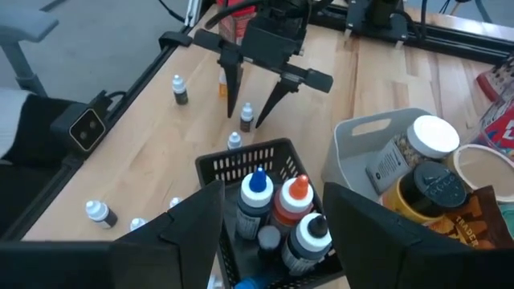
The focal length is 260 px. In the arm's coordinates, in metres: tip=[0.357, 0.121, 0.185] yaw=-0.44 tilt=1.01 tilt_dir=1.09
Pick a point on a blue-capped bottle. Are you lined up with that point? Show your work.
Blue-capped bottle: pixel (254, 200)
Where the gripper would land if lowered vertically: (255, 274)
Offset right in the picture ~ -0.005 m
Offset up in the picture ~ 0.046 m
Picture right, in the arm's axes = (cos(yaw), sin(yaw)) = (cos(-0.44), sin(-0.44)) = (0.905, -0.426)
Picture up, in the arm's axes = (-sin(yaw), cos(yaw)) = (0.426, 0.905)
Move = offset right * picture right + offset up * picture up = -0.005 * (0.905, -0.426) + 0.046 * (0.426, 0.905) = (0.015, 0.044) m
Target = tip + move = (0.357, 0.121) + (0.015, 0.044) = (0.372, 0.165) m
Distance to move = sqrt(0.015**2 + 0.044**2) = 0.046 m
Lined up (within 0.02 m)? 0.046 >= 0.02, so no
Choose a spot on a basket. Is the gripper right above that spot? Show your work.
Basket: pixel (227, 164)
Where the gripper would land if lowered vertically: (255, 274)
Offset right in the picture ~ -0.033 m
Offset up in the picture ~ 0.118 m
Picture right, in the arm's axes = (cos(yaw), sin(yaw)) = (cos(-0.44), sin(-0.44)) = (0.905, -0.426)
Picture up, in the arm's axes = (-sin(yaw), cos(yaw)) = (0.426, 0.905)
Move = offset right * picture right + offset up * picture up = -0.033 * (0.905, -0.426) + 0.118 * (0.426, 0.905) = (0.020, 0.121) m
Target = tip + move = (0.357, 0.121) + (0.020, 0.121) = (0.377, 0.242) m
Distance to move = sqrt(0.020**2 + 0.121**2) = 0.123 m
Lined up (within 0.02 m)? 0.123 >= 0.02, so no
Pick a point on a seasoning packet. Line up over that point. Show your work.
Seasoning packet: pixel (471, 224)
Where the gripper would land if lowered vertically: (255, 274)
Offset right in the picture ~ 0.171 m
Offset up in the picture ~ 0.025 m
Picture right, in the arm's axes = (cos(yaw), sin(yaw)) = (cos(-0.44), sin(-0.44)) = (0.905, -0.426)
Picture up, in the arm's axes = (-sin(yaw), cos(yaw)) = (0.426, 0.905)
Move = offset right * picture right + offset up * picture up = 0.171 * (0.905, -0.426) + 0.025 * (0.426, 0.905) = (0.165, -0.050) m
Target = tip + move = (0.357, 0.121) + (0.165, -0.050) = (0.522, 0.071) m
Distance to move = sqrt(0.165**2 + (-0.050)**2) = 0.172 m
Already lined up (within 0.02 m)? 0.172 >= 0.02, so no
